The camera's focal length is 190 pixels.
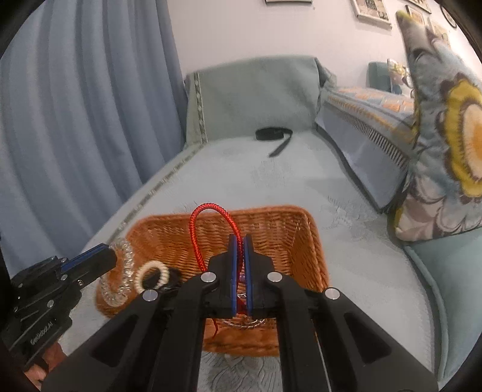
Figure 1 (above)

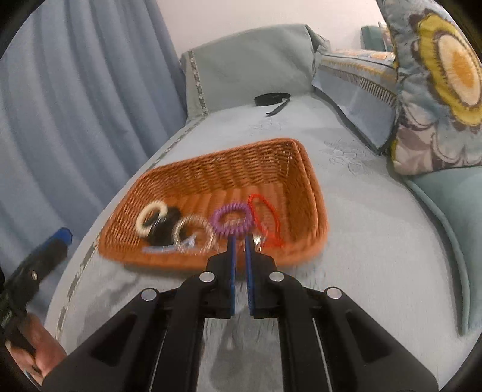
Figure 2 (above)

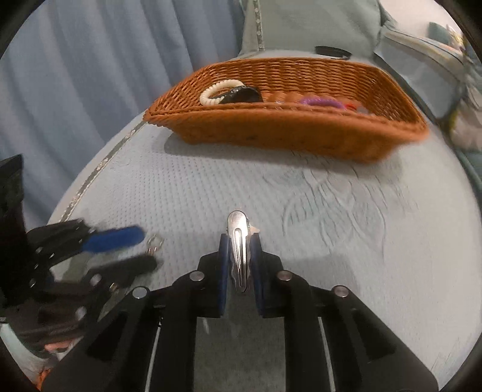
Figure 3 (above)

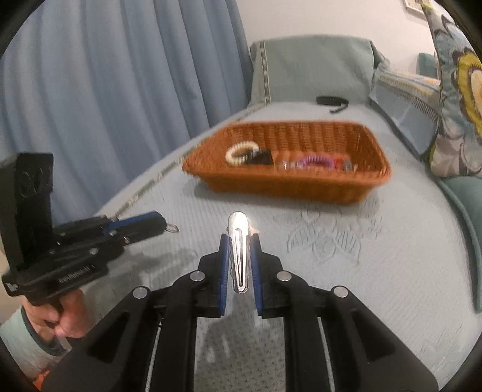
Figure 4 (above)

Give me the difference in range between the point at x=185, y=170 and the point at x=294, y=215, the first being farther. 3.6 cm.
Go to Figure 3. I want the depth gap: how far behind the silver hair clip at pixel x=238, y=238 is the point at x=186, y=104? 10.4 cm.
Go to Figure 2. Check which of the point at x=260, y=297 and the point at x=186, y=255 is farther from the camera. The point at x=186, y=255.
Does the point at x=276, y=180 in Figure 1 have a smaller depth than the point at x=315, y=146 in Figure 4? No.
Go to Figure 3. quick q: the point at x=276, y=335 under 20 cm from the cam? Yes.
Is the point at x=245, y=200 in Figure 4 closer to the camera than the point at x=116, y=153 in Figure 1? Yes.
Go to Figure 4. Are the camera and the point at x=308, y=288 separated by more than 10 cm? No.
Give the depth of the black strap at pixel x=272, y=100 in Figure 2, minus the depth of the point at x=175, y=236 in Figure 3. 66.2 cm.
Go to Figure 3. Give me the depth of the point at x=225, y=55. 79.0 cm.
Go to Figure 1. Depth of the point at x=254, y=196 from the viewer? 43.0 cm.
